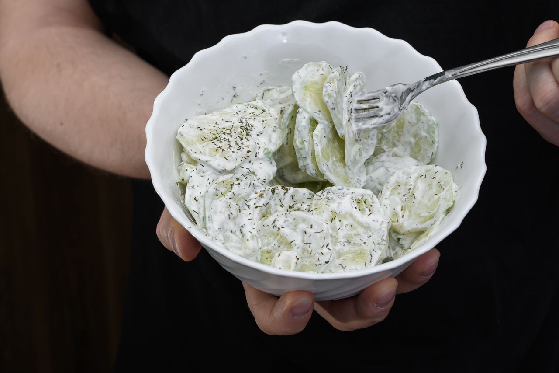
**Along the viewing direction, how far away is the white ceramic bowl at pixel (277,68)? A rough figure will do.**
40cm

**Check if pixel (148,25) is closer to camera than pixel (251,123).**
nope

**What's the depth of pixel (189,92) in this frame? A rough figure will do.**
37cm

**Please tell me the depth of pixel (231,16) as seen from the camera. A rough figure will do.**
46cm

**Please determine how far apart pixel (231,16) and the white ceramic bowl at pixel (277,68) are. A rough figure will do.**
8cm

